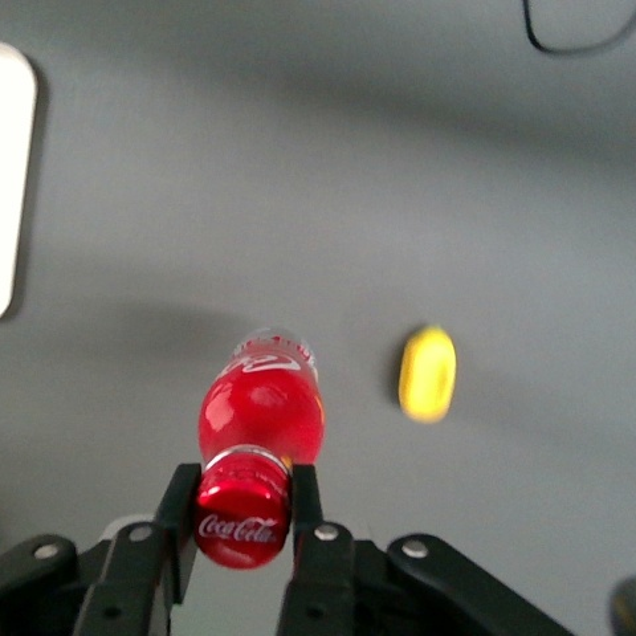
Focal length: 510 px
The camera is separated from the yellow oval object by 47.0 cm.
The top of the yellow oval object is 4.5 cm above the table.
